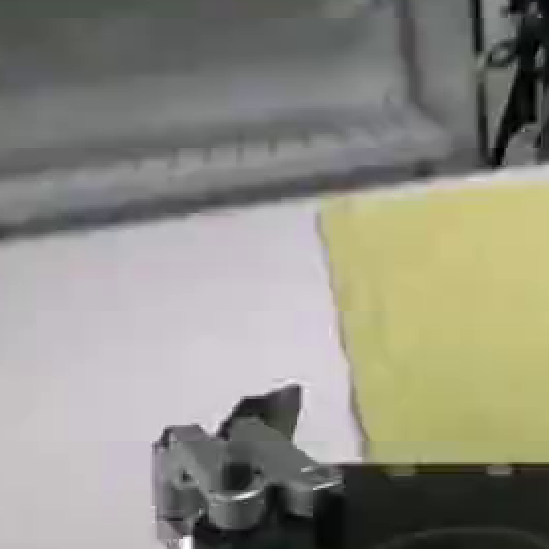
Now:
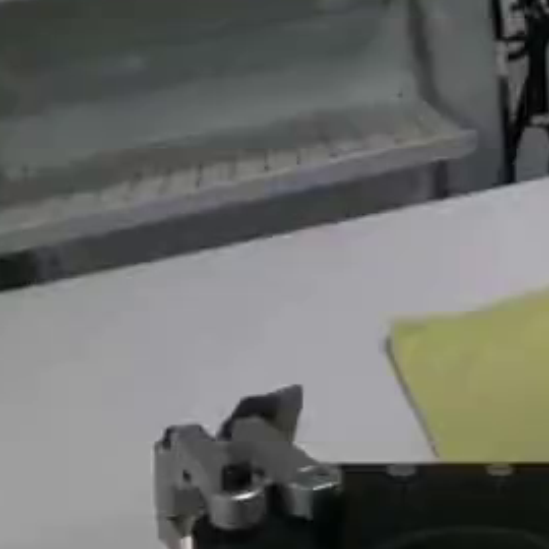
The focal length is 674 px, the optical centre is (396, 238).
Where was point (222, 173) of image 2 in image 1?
[197, 160]
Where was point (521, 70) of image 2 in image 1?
[509, 76]
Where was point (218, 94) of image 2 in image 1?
[202, 85]
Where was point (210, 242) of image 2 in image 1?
hidden
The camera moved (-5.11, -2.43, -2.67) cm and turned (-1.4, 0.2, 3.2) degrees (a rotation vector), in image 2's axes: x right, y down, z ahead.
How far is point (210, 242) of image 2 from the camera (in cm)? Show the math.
Same point in image 1: hidden, so can't triangulate
Depth by eye ≈ 145.5 cm
